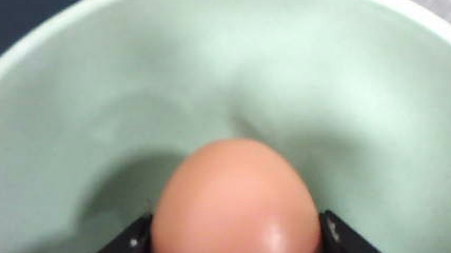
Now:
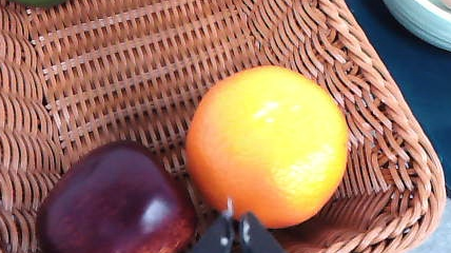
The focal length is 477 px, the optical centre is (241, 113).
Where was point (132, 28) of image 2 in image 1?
out of view
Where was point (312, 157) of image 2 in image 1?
out of view
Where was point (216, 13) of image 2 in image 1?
out of view
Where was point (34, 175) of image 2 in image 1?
out of view
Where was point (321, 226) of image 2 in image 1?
out of view
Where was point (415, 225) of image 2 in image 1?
out of view
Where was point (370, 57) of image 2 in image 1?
out of view
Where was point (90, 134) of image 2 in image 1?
out of view
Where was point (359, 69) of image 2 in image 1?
out of view
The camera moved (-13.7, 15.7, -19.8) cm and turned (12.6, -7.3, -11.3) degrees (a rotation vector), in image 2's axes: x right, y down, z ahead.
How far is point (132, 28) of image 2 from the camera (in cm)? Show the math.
Same point in image 1: out of view, so can't triangulate
Depth: about 29.6 cm
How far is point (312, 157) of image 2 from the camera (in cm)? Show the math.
Same point in image 1: out of view, so can't triangulate
Depth: about 20.5 cm
